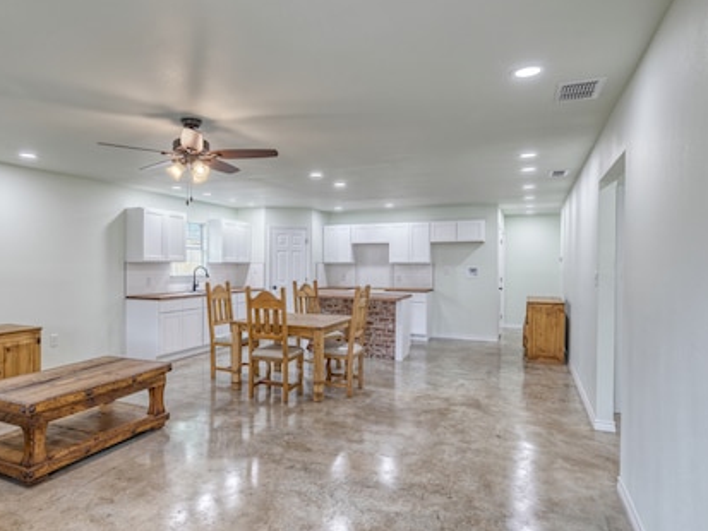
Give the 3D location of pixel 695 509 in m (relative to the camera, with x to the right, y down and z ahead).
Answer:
(1.12, 0.82, 1.71)

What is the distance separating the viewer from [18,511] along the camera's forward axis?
2.28 metres

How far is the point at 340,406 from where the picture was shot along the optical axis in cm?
439

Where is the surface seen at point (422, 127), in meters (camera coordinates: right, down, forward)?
(0.51, -1.07, 3.76)

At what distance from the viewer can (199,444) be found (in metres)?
3.31

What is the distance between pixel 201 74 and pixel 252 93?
0.39m

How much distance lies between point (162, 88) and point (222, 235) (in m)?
5.22

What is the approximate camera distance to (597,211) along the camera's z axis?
416 cm

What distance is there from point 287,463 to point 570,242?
512 cm

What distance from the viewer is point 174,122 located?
130 inches

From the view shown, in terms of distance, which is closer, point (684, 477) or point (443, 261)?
point (684, 477)

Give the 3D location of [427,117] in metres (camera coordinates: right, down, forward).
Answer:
(0.51, -1.07, 3.49)

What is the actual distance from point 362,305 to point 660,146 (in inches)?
133

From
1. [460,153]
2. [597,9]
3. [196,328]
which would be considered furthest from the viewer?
[196,328]

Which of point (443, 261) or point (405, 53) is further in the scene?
point (443, 261)

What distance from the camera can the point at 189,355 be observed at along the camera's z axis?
6.49 metres

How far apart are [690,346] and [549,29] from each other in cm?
146

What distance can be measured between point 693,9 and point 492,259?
677 cm

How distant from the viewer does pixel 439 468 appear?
3.14 m

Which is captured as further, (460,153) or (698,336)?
(460,153)

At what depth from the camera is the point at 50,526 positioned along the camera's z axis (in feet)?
7.13

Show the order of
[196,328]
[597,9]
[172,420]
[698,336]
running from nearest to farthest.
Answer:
1. [698,336]
2. [597,9]
3. [172,420]
4. [196,328]

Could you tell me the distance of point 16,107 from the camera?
2885mm
